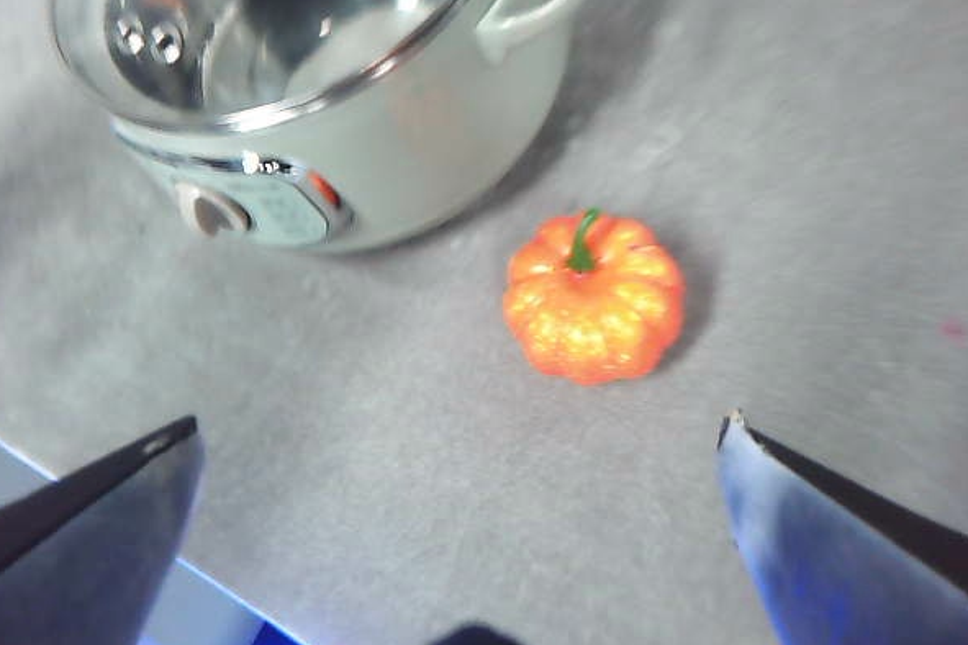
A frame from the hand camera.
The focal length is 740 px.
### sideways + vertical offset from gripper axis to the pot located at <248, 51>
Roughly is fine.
Move the gripper 13 cm left and 5 cm up.

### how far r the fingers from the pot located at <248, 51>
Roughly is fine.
40 cm, roughly.

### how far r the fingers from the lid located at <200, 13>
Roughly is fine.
40 cm, roughly.

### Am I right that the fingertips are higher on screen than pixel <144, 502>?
Yes.

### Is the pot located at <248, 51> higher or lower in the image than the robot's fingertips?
In the image, the pot located at <248, 51> appears higher than the robot's fingertips.

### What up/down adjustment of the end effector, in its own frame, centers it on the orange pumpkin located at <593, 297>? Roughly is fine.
You'd move 5 cm down.

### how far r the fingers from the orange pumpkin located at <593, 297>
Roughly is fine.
20 cm, roughly.

